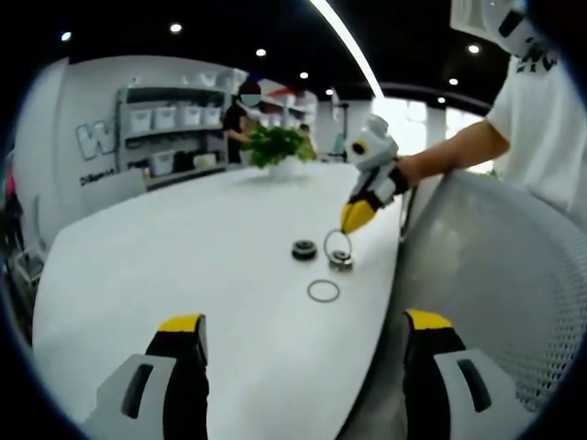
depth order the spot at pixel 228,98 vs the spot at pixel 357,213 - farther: The spot at pixel 228,98
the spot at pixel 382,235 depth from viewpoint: 0.42 meters
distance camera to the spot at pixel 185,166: 2.09 meters
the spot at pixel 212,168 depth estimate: 2.39 meters
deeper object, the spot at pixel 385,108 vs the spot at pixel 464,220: The spot at pixel 385,108
